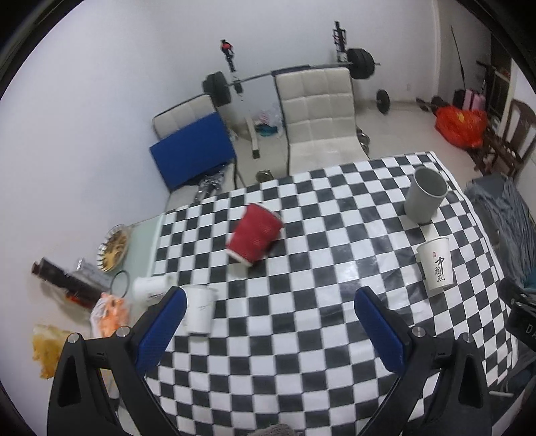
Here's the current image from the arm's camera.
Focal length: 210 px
Before I do anything, I need to know how wide the red cup @ (255, 235) is.

88 millimetres

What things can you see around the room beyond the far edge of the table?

Chairs, a barbell, dumbbells and a red bag

From this vantage point, how far off is the red cup @ (255, 235)?

415 millimetres

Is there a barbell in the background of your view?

Yes, behind the chairs

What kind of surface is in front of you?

A table with a black-and-white checkered cover

